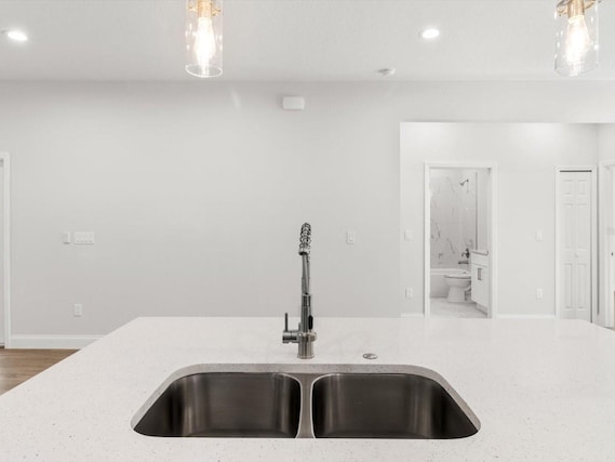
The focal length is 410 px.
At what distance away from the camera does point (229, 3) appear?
2480 millimetres

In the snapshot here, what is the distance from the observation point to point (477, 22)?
274cm

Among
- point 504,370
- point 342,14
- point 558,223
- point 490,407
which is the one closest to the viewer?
point 490,407

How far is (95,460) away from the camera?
0.67 metres

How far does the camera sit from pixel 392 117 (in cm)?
394

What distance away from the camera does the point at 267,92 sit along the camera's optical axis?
3.94m

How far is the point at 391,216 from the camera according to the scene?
3948 millimetres

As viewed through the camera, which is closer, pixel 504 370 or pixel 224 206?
pixel 504 370

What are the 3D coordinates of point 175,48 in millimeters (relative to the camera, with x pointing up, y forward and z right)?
(1397, 3149, -1009)

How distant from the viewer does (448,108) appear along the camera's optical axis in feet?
12.9

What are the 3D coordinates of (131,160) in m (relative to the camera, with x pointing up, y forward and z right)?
(0.68, 3.96, -1.70)

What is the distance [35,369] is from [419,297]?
398 centimetres

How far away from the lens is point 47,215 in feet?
13.0

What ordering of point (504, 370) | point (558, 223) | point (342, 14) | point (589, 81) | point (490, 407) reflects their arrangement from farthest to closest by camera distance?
1. point (558, 223)
2. point (589, 81)
3. point (342, 14)
4. point (504, 370)
5. point (490, 407)

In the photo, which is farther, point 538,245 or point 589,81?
point 538,245

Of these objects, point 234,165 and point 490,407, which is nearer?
point 490,407

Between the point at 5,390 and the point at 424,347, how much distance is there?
320cm

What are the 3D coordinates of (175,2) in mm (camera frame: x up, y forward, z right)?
(1378, 2488, -797)

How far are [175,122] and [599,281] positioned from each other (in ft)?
16.4

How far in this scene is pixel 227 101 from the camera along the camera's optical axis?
3.94 m

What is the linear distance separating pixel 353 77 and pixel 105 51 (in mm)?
2091

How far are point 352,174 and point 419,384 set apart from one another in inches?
117

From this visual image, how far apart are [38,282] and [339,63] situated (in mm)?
3492
